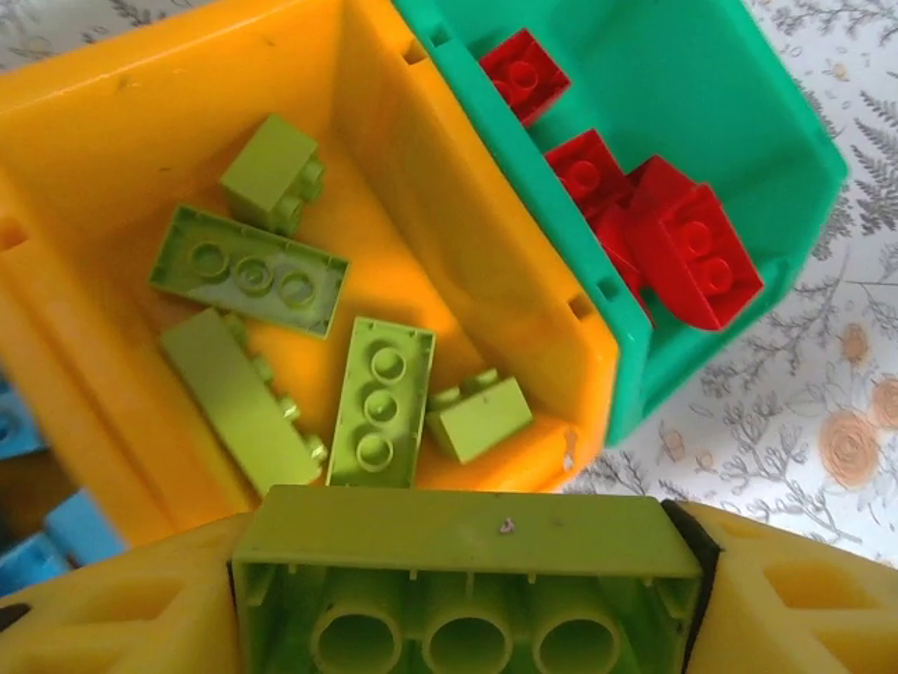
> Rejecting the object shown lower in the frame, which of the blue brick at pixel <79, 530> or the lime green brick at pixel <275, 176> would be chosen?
the lime green brick
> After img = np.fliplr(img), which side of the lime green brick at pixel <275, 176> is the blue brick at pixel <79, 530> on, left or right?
right
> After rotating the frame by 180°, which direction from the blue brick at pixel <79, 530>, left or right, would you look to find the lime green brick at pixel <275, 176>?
left
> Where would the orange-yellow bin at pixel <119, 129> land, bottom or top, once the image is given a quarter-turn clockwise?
top
